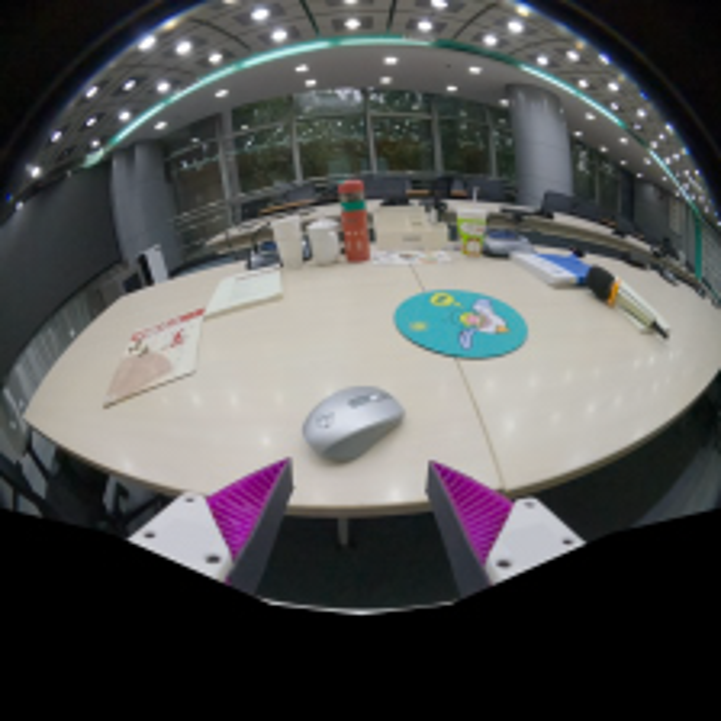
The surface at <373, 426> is 1.0 in above the tabletop.
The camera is 8.6 in above the tabletop.
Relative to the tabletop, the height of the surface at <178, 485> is 0.0 in.
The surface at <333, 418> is 1.3 in above the tabletop.
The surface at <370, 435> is 0.7 in above the tabletop.
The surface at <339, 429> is 1.3 in above the tabletop.
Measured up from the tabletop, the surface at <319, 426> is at 1.2 in.
